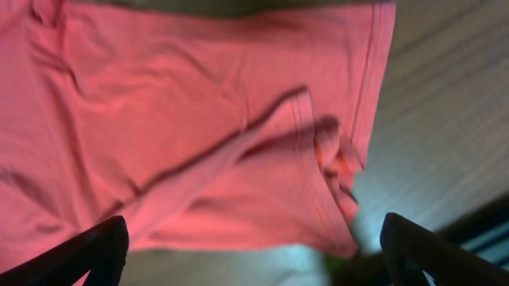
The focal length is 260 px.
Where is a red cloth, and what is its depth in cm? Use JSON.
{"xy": [169, 108], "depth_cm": 29.2}
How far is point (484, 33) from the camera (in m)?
0.22
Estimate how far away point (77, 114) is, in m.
0.32
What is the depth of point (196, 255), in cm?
31.5
